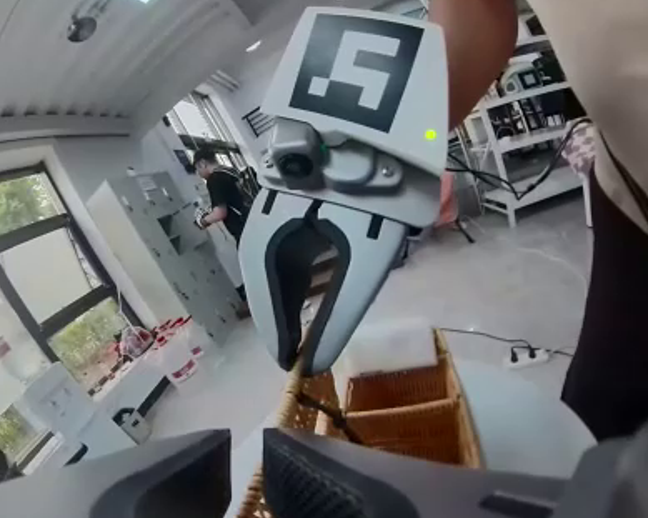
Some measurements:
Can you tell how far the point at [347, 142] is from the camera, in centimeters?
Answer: Looks like 12.3 centimeters.
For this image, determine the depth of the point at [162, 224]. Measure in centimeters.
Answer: It's about 220.7 centimeters away.
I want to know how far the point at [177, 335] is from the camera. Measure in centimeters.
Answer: Estimated at 173.6 centimeters.
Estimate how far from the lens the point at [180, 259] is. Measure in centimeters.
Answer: 225.9 centimeters or so.
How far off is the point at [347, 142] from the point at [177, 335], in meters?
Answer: ~2.120 meters
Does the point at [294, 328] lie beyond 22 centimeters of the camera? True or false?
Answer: False
